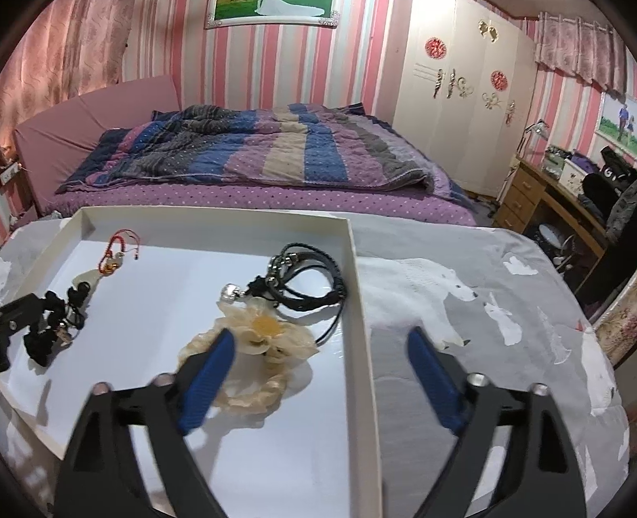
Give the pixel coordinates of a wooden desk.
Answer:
(561, 197)

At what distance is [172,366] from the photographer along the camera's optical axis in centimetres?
13.8

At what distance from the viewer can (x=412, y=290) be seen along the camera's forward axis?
0.707ft

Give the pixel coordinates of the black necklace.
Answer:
(307,278)

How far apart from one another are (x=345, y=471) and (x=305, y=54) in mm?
2851

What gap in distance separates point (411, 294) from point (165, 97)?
9.398ft

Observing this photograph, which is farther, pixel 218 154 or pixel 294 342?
pixel 218 154

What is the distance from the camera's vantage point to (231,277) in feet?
0.673

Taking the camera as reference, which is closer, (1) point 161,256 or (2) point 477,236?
(1) point 161,256

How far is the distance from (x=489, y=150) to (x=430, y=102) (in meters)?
0.898

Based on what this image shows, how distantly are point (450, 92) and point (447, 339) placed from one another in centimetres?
243.5

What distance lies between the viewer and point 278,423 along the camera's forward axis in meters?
0.125

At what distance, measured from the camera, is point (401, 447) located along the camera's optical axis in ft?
0.386

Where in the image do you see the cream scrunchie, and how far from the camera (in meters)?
[258, 339], 0.141 meters

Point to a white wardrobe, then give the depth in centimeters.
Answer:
(460, 96), 167.1 centimeters

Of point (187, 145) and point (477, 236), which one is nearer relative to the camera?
point (477, 236)

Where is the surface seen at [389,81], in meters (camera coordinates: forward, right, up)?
(1.883, 0.688, 1.719)

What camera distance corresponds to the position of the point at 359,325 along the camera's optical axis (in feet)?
0.510

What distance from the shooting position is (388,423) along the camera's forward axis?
13.0 cm

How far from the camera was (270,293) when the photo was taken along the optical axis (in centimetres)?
18.1

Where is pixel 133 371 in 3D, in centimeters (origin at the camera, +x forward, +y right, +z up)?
(12.7, -13.1, -7.9)
